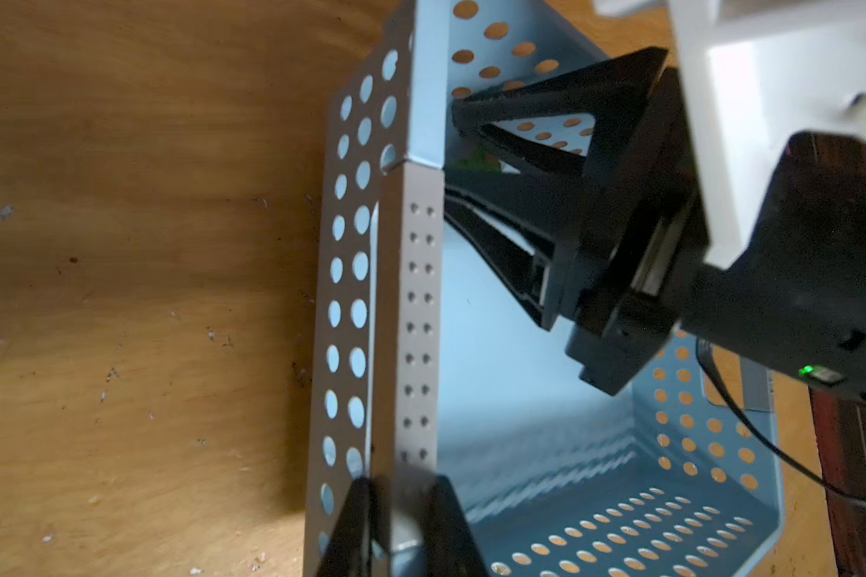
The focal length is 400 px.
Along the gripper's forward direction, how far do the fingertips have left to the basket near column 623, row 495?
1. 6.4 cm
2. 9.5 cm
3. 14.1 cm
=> 2
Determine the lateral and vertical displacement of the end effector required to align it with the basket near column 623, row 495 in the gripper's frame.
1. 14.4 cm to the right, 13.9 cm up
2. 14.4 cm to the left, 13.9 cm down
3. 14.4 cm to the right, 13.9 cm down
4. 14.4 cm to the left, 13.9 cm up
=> 3
